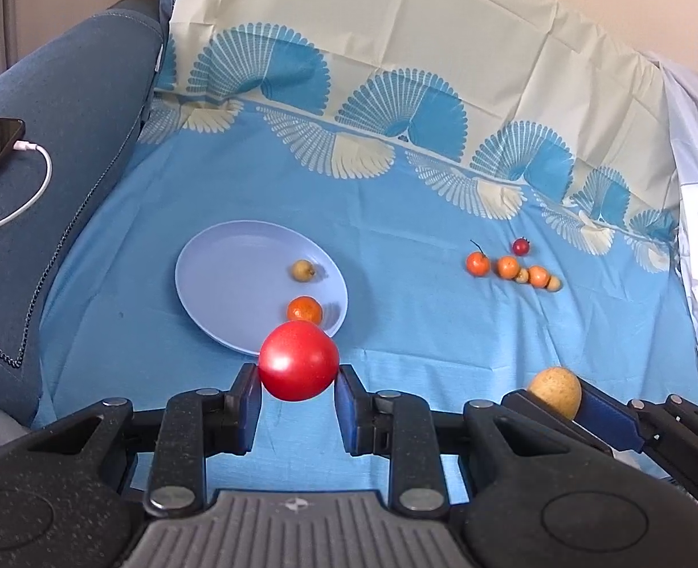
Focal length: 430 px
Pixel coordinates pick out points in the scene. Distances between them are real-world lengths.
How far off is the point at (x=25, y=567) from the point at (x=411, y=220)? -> Roughly 65.8 cm
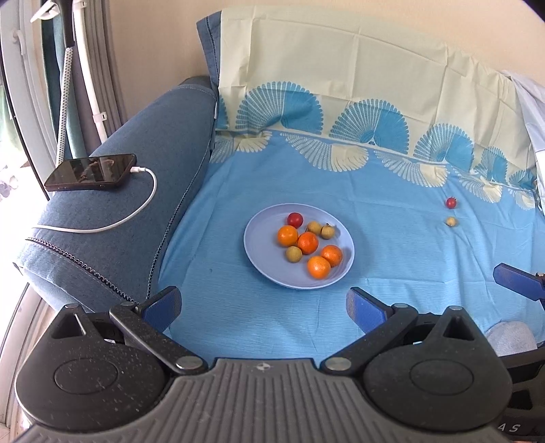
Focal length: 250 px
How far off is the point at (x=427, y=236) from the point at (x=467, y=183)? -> Roughly 38.2 cm
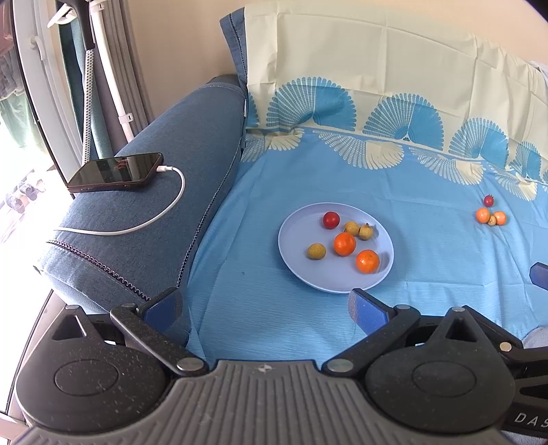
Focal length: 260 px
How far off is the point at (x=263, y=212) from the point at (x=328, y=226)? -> Roughly 12.8 cm
